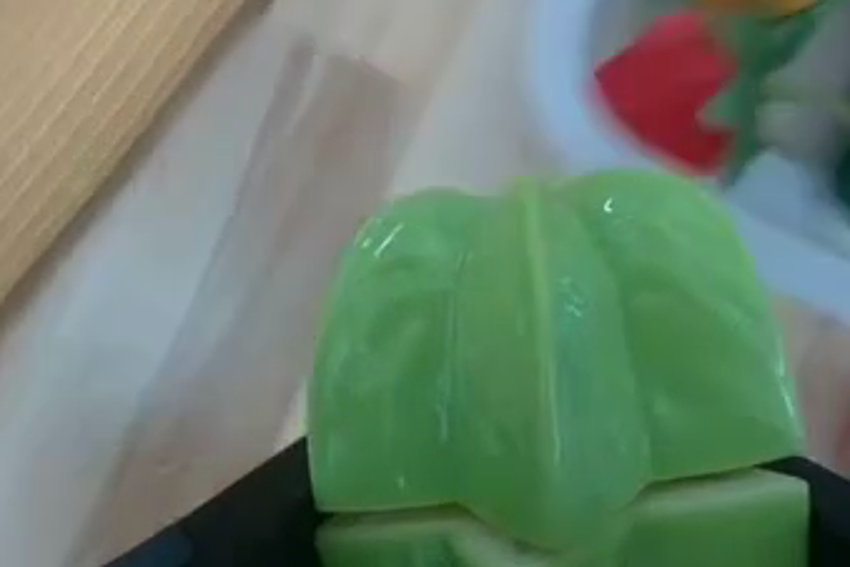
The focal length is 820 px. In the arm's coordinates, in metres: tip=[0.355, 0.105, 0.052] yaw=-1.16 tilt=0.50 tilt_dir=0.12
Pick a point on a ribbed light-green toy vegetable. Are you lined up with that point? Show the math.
Ribbed light-green toy vegetable: pixel (557, 445)
Spot straight below the gripper: (517, 456)
Error right in the picture ≈ -0.006 m (as if seen from straight overhead; perspective puts the point's pixel right of the landing spot)
Error up in the picture ≈ 0.002 m
Picture right, in the arm's axes = (cos(yaw), sin(yaw)) = (cos(-1.16), sin(-1.16)) = (0.399, -0.917)
Picture up, in the arm's axes = (-sin(yaw), cos(yaw)) = (0.917, 0.399)
Move = error right * picture right + error up * picture up = -0.006 * (0.399, -0.917) + 0.002 * (0.917, 0.399) = (-0.001, 0.006) m
New position = tip + move = (0.355, 0.105) + (-0.001, 0.006) = (0.354, 0.111) m
Distance to move = sqrt((-0.001)^2 + 0.006^2) = 0.006 m
Lined up (within 0.02 m)? 0.006 < 0.02, so yes
